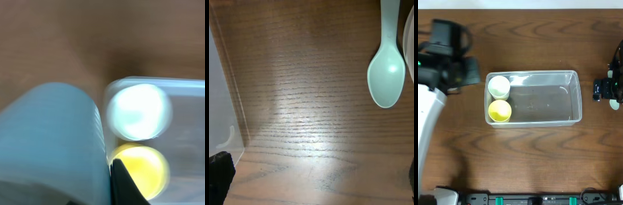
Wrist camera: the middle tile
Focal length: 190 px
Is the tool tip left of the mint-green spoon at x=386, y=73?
Yep.
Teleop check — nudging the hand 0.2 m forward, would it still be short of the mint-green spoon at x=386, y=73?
Nope.
